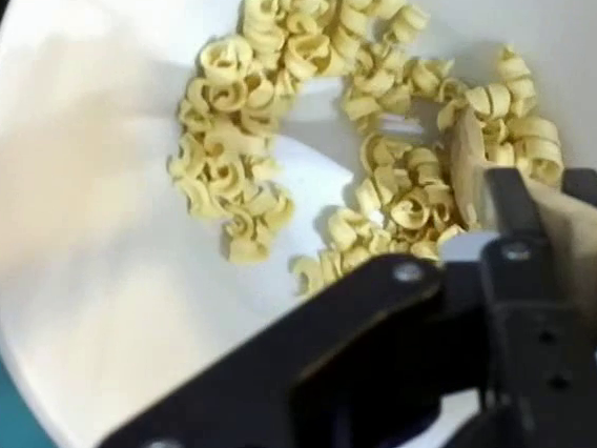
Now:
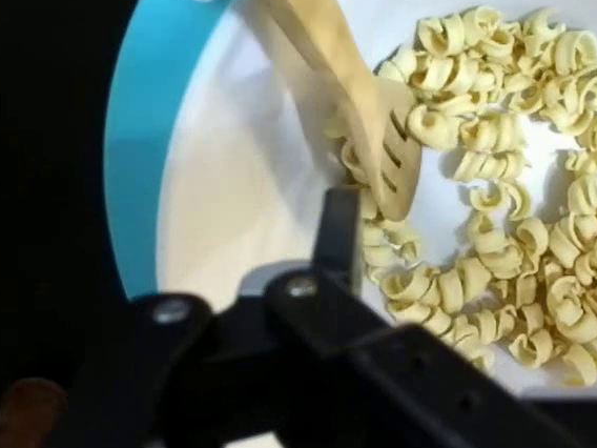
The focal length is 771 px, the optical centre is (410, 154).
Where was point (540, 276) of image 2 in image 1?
hidden
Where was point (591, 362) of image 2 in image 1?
out of view
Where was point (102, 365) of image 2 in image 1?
on the gripper
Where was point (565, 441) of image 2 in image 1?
on the gripper
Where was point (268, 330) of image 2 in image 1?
on the gripper
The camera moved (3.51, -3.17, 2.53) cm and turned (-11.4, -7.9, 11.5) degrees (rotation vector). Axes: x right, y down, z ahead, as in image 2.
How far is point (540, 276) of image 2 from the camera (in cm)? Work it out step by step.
Same point in image 1: hidden, so can't triangulate
Depth by eye ~ 29.7 cm
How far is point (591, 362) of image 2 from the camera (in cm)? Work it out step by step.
Same point in image 1: out of view, so can't triangulate
Depth by eye ~ 28.9 cm
